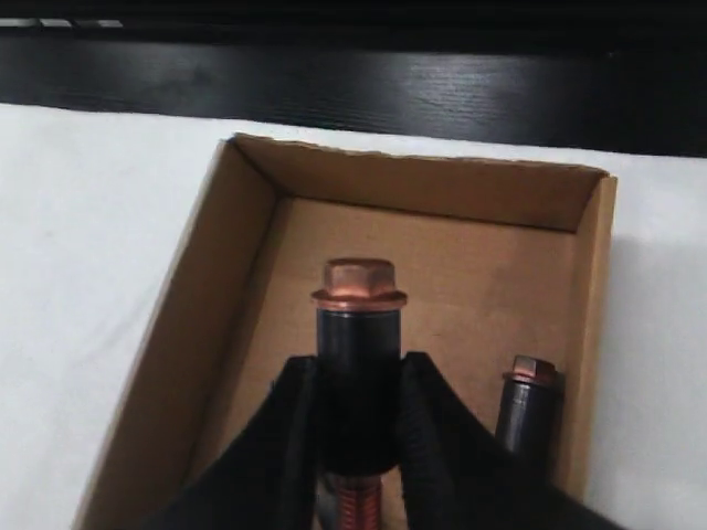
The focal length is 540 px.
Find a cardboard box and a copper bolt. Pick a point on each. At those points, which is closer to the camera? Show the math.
Cardboard box: at (497, 245), depth ≈ 25.6 cm
Copper bolt: at (359, 284), depth ≈ 10.5 cm
Compare the depths: 10.5 < 25.6
Answer: copper bolt
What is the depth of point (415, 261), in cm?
26.3
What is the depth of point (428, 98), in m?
0.311
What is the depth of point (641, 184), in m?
0.246
